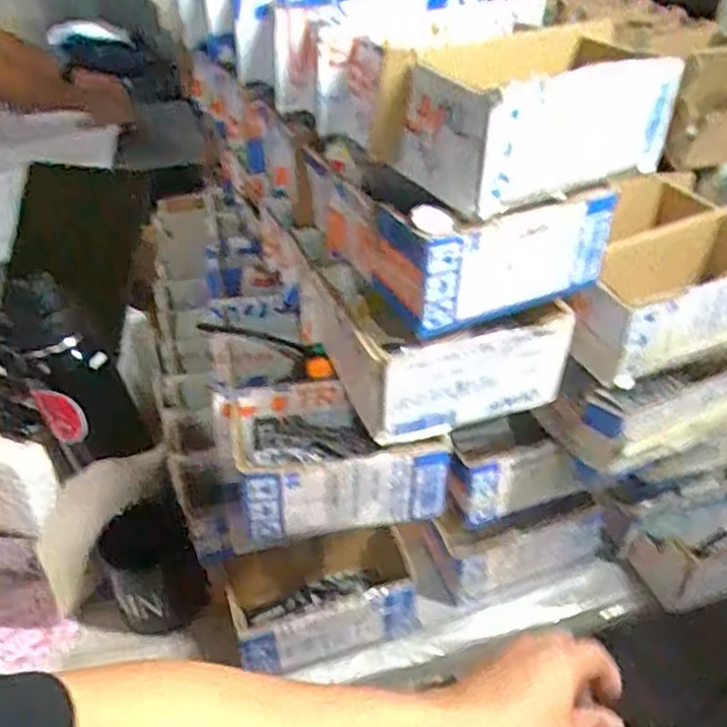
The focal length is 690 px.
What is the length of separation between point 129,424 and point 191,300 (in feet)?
0.646

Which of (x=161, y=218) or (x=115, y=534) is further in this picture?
(x=161, y=218)

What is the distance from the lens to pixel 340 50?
1.535 feet

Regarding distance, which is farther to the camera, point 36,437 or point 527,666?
point 36,437

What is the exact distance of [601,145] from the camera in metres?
0.432

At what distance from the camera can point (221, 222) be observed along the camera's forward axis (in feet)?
2.973

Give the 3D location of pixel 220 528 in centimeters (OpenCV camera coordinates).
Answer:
(-12.0, 13.9, 58.2)

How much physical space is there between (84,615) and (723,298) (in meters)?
0.615

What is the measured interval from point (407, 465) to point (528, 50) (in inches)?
11.44

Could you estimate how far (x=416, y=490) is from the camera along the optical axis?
1.682 ft

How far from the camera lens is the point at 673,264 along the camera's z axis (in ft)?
1.843

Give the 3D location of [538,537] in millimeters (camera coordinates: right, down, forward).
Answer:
(161, 160, 636)

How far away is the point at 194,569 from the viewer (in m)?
0.648

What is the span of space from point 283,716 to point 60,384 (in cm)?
42.4

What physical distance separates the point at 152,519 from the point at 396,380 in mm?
309

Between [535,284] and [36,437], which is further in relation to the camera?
[36,437]

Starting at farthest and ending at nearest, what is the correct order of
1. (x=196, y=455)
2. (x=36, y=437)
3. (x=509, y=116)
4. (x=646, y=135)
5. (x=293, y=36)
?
(x=36, y=437) → (x=196, y=455) → (x=293, y=36) → (x=646, y=135) → (x=509, y=116)

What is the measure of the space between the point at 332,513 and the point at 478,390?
141 millimetres

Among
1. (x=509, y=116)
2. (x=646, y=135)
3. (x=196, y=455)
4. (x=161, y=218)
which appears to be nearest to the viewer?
(x=509, y=116)

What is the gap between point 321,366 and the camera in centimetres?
55.7

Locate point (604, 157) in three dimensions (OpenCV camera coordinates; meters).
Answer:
(0.154, -0.131, 0.440)

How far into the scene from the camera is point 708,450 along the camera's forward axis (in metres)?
0.637

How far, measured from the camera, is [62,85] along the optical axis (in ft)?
4.798
